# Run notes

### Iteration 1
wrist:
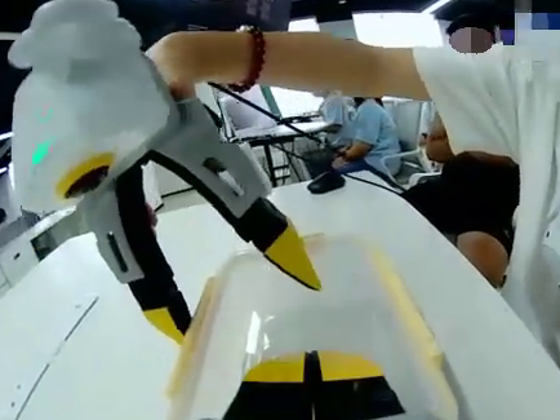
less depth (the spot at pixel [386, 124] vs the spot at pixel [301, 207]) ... the spot at pixel [301, 207]

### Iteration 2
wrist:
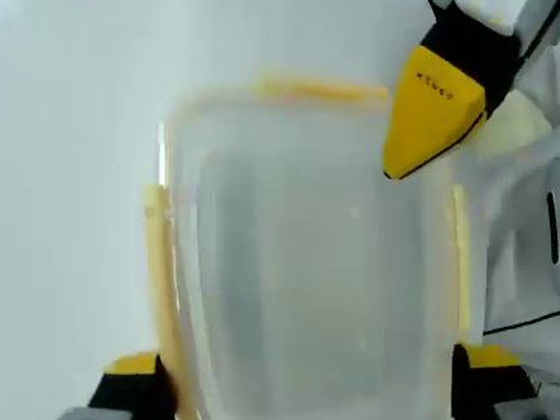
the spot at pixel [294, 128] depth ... 0.191 m
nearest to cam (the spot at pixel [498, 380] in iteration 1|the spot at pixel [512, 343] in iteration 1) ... the spot at pixel [498, 380] in iteration 1
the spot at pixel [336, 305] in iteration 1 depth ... 0.265 m
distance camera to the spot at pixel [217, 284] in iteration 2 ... 0.170 m
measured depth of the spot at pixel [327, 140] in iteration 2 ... 0.193 m
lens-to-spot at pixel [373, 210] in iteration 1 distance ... 0.472 m
